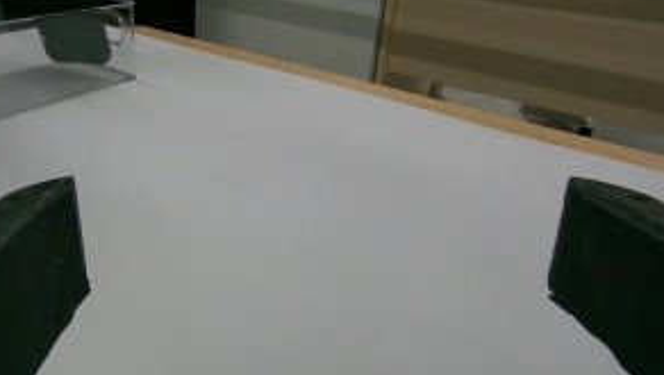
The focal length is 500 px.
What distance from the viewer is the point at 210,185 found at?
30.9cm

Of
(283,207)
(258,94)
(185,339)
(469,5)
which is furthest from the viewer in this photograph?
(469,5)

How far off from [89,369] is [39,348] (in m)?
0.13

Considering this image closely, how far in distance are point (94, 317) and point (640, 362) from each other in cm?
19.4

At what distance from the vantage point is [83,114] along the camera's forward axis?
379 mm

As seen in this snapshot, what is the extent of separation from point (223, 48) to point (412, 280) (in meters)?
0.45

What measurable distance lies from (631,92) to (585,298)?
1417 mm

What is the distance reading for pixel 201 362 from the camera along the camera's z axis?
0.19 m

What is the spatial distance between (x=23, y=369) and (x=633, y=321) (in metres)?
0.10

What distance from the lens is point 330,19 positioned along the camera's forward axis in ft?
5.12

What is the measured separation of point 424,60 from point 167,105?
122.2 centimetres

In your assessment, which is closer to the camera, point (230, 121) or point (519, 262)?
point (519, 262)

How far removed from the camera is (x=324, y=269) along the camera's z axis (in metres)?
0.25

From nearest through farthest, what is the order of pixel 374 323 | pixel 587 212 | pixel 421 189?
pixel 587 212
pixel 374 323
pixel 421 189

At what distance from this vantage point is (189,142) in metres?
0.36

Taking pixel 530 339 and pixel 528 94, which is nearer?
pixel 530 339

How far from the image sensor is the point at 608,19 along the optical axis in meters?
1.26

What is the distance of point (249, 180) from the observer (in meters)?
0.32

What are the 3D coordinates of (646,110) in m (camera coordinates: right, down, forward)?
(0.772, -0.194, 1.312)

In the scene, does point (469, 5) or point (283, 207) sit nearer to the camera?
point (283, 207)

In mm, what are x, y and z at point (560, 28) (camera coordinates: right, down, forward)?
(576, -408, 1315)

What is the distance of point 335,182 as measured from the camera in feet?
1.07

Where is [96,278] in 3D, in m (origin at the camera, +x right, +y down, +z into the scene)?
(-0.112, 0.044, 0.226)
